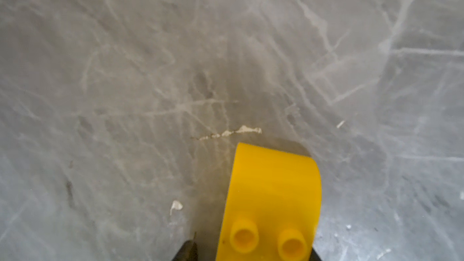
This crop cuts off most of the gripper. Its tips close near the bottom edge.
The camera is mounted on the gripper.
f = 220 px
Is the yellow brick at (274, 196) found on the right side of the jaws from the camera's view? yes
